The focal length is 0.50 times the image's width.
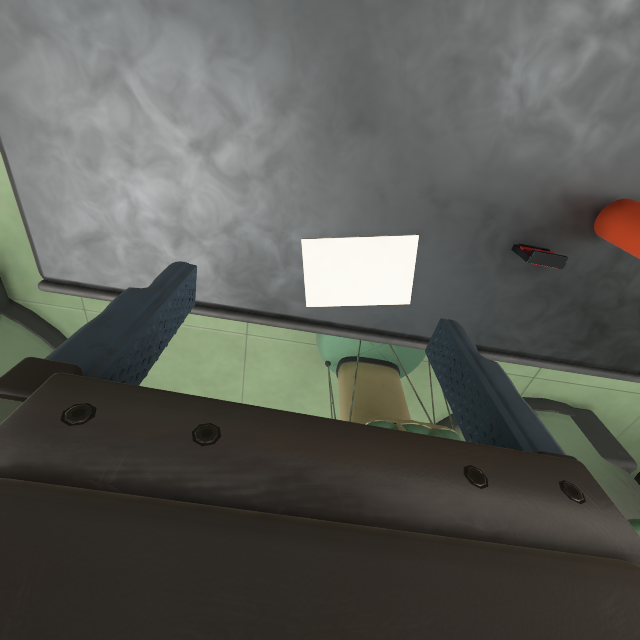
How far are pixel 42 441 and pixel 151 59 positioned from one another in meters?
0.530

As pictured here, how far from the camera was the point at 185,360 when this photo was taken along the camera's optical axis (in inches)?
71.31

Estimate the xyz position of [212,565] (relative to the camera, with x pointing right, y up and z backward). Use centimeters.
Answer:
(-1.3, -3.0, -4.1)

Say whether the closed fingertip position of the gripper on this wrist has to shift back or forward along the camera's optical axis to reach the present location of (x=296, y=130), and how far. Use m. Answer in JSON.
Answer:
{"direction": "forward", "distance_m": 0.303}

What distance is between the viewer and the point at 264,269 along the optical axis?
573 mm

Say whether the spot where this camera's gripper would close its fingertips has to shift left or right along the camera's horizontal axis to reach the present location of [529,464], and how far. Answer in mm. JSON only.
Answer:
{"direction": "right", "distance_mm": 44}

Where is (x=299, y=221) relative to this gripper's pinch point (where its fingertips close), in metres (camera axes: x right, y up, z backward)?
(-0.032, 0.152, -0.373)

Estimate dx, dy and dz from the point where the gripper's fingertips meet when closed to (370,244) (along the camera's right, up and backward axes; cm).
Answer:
(8.3, 11.9, -38.9)

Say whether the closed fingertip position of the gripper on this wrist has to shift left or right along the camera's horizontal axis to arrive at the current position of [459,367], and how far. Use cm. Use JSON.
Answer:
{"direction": "right", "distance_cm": 5.5}

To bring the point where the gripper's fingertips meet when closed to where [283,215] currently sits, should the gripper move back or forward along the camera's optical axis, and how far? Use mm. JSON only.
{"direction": "forward", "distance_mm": 368}

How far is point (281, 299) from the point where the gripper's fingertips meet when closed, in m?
0.460

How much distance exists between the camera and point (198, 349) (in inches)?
69.57

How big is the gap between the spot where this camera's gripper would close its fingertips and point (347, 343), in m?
1.313

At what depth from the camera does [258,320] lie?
2.058 feet

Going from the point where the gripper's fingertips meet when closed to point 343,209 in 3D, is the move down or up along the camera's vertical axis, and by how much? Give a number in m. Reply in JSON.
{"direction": "up", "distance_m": 0.168}

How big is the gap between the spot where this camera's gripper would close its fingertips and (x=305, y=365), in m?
1.689

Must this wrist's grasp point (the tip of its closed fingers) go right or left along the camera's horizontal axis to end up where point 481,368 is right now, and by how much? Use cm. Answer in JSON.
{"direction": "right", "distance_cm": 6.0}

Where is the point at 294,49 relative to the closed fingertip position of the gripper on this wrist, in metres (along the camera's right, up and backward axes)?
(-0.031, 0.329, -0.255)

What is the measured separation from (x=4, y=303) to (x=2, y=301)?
0.051ft

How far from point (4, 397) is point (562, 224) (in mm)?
660
